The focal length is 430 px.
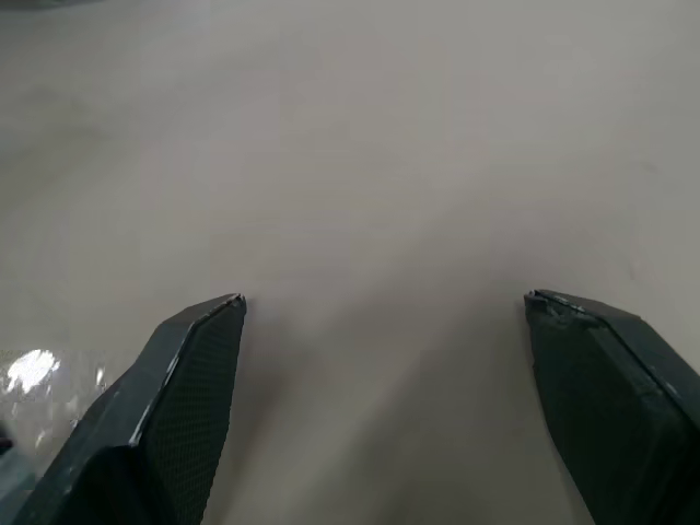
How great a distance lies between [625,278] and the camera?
0.101 m

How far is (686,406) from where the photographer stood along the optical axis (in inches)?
2.23

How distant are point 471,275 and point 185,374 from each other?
6.9 centimetres

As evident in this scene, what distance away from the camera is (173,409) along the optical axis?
0.063 metres

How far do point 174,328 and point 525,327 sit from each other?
0.246 feet

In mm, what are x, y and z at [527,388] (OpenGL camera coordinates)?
(39, -27, -90)

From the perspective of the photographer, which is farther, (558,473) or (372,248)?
(372,248)

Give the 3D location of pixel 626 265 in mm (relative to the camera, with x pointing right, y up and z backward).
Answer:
(68, -1, -103)

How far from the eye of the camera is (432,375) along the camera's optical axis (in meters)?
0.092

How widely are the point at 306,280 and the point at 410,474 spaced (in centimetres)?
5.0

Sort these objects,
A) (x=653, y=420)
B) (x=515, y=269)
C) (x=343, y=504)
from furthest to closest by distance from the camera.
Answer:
1. (x=515, y=269)
2. (x=343, y=504)
3. (x=653, y=420)

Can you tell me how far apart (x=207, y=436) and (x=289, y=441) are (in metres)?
0.019

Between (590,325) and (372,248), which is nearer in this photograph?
(590,325)

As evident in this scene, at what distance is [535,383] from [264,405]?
0.058 metres

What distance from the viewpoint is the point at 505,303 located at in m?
0.101

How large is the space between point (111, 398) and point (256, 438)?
0.035 meters

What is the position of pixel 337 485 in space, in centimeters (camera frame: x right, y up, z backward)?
(-0.1, -4.2, -8.1)

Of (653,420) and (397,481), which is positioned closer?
(653,420)

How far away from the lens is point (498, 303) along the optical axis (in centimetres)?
10.1

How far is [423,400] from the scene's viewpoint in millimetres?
89

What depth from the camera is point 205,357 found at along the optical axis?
75 mm

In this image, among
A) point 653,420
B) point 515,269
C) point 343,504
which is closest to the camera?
point 653,420

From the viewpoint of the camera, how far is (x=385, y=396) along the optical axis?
0.090 metres
